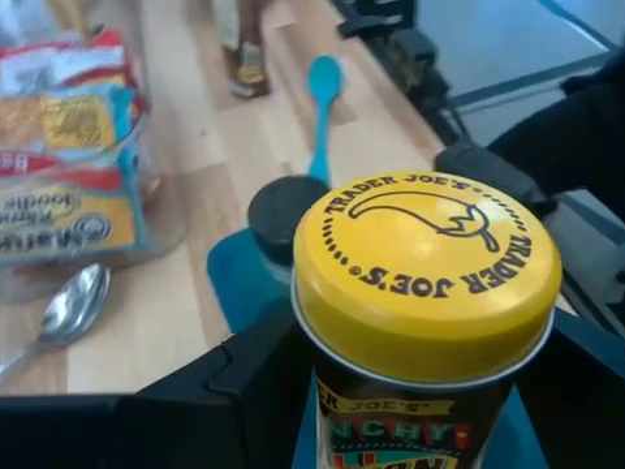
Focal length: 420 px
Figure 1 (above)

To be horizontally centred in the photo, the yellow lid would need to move left.
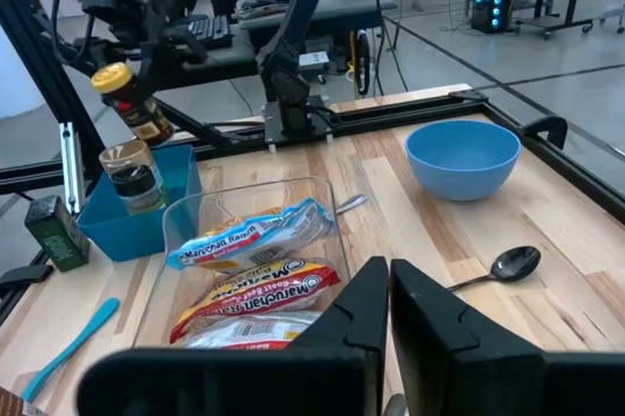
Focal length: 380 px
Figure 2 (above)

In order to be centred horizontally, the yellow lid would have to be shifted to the right.
